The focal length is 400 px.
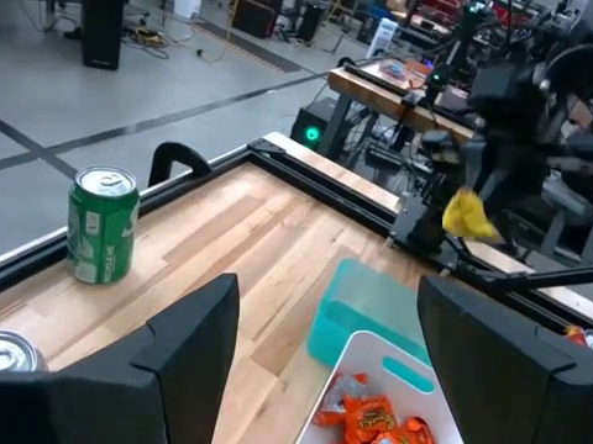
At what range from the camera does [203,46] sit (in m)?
4.46

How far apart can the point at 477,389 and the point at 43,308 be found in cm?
43.1

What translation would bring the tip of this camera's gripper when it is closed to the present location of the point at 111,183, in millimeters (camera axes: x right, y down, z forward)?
(-190, -58, 281)

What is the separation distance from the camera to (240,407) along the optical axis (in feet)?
1.25

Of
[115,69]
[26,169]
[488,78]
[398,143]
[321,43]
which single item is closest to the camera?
[488,78]

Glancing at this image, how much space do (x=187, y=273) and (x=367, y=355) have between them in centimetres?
23.8

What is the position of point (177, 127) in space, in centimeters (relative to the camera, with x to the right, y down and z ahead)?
(-81.7, -64.6, 274.3)

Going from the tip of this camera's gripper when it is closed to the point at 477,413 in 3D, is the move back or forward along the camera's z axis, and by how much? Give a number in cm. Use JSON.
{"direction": "back", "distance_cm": 3.0}

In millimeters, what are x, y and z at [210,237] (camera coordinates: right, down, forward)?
(-122, 22, 567)

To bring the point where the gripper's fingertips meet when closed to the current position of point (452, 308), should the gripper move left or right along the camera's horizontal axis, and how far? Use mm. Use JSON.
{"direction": "right", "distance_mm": 24}

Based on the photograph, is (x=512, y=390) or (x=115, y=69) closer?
(x=512, y=390)

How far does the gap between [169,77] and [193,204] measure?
10.496ft

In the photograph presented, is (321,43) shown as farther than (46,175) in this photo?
Yes

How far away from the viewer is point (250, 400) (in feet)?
1.28

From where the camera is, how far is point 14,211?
1.64m

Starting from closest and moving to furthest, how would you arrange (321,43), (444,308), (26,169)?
(444,308)
(26,169)
(321,43)

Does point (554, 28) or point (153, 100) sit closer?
point (554, 28)

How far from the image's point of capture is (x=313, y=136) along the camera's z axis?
90.54 inches

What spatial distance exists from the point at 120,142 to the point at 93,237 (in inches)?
86.30

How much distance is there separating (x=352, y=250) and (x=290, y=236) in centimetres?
10.7

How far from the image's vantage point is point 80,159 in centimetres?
209.6

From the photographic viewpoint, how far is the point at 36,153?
2.00m

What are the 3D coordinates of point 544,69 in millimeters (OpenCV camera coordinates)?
(229, -141, 368)

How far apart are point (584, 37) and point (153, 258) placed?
499mm

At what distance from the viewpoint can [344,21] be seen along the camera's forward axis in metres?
5.95

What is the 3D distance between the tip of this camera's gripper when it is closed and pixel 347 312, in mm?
445

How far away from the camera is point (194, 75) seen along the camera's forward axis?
3.64 m
